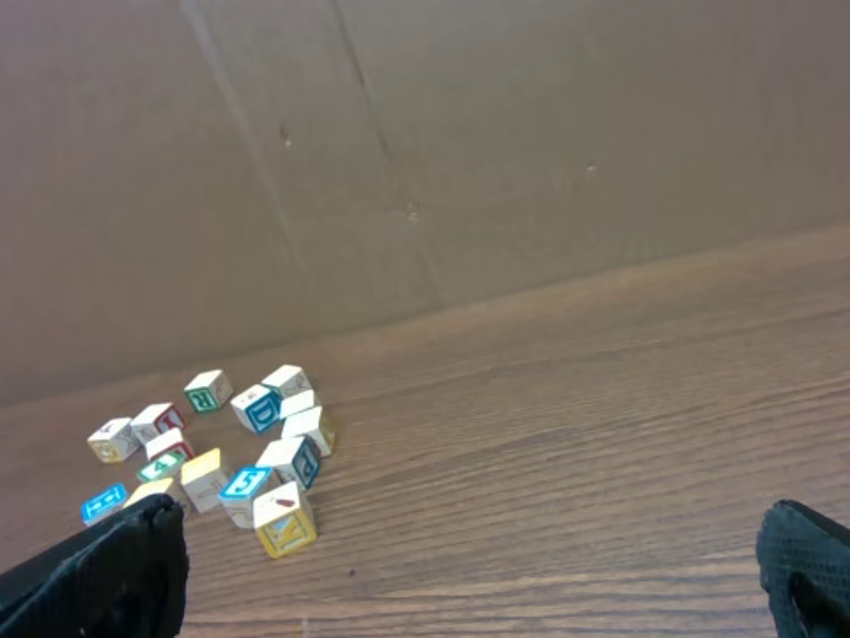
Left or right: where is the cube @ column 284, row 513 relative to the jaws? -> Left.
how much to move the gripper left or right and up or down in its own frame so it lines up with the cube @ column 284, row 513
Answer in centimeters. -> 12.9 centimeters left; 19.4 centimeters down.
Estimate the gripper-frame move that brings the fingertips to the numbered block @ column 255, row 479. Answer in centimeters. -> 16.4 centimeters left; 20.1 centimeters down; 24.7 centimeters forward.
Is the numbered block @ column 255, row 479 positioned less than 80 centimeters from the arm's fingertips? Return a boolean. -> True
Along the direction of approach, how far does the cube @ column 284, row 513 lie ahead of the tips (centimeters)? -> 20.7 centimeters.
